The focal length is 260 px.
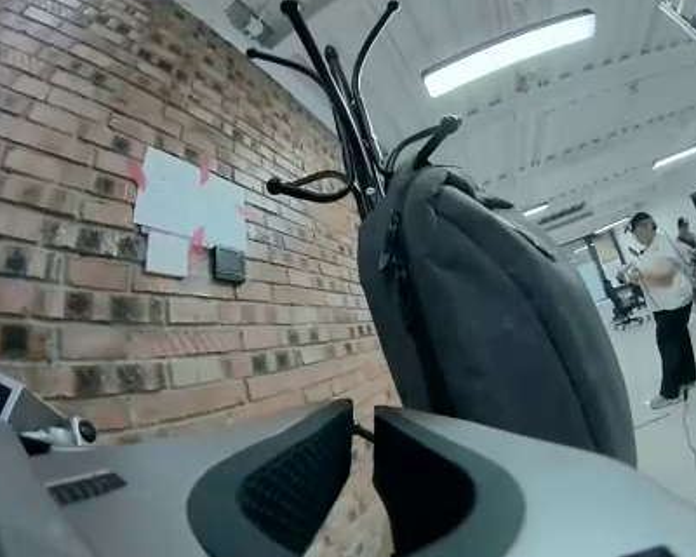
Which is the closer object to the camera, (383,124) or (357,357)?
(357,357)

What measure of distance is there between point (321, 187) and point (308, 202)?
178mm

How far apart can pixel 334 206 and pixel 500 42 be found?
1.38 meters

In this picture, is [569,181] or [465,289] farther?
[569,181]

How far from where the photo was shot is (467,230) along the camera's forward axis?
5.54 inches

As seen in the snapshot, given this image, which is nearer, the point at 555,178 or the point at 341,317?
the point at 341,317

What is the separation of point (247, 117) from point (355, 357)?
1.02 m

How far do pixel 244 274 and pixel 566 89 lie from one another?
126.20 inches

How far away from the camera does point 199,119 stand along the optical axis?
27.03 inches

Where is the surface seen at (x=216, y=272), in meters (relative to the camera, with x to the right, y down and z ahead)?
(-0.320, -0.014, 0.611)

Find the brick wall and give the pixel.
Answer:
(79, 216)

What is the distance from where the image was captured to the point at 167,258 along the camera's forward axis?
0.52 m

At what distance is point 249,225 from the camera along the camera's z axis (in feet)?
2.50

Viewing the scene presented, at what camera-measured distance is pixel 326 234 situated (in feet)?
3.65

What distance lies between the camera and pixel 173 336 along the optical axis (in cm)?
48.6

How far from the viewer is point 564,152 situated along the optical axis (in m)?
2.69

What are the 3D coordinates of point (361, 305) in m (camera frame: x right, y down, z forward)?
(0.058, 0.122, 1.178)

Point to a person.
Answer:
(665,303)

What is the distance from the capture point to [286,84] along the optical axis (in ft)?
4.00

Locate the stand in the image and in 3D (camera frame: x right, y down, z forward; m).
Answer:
(340, 94), at (-0.013, -0.235, 0.297)

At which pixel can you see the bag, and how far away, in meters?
[514, 321], 0.119 meters
